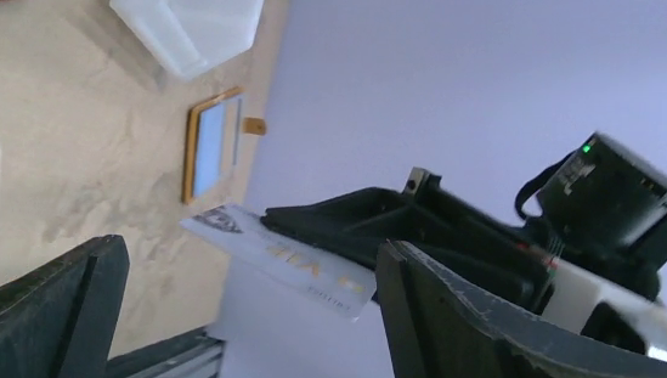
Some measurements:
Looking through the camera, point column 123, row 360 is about 476 millimeters away.
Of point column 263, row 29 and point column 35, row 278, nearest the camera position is point column 35, row 278.
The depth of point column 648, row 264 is 317 millimeters.
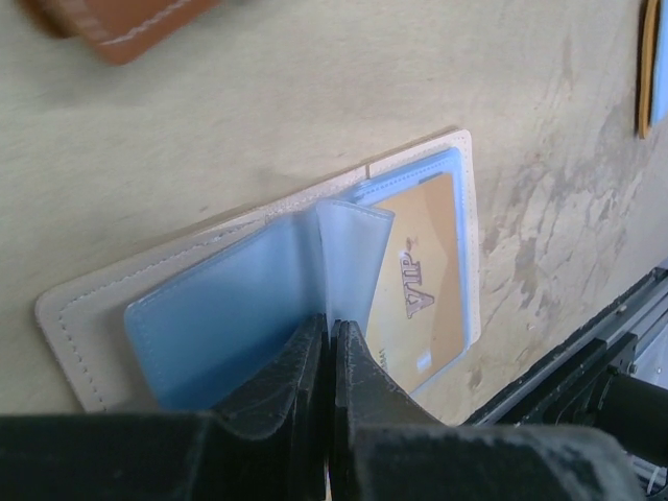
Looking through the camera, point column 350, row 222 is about 146 millimeters away.
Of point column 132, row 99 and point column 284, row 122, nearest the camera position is point column 132, row 99.
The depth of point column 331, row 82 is 137 millimeters.
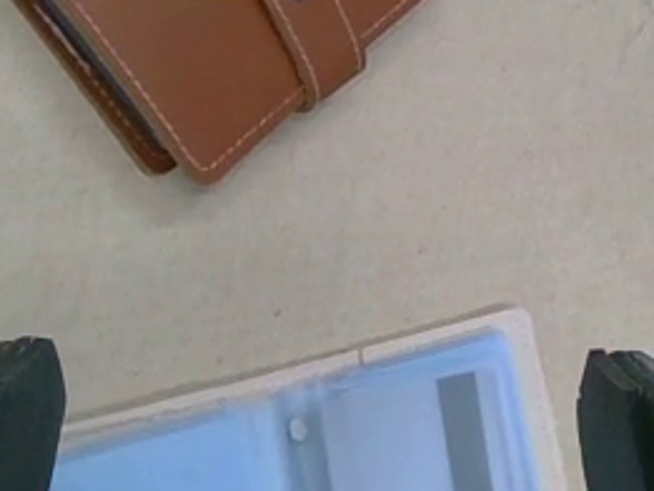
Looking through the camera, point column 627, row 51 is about 355 millimeters away.
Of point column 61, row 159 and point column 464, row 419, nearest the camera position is point column 61, row 159.
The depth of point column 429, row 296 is 303 millimeters.
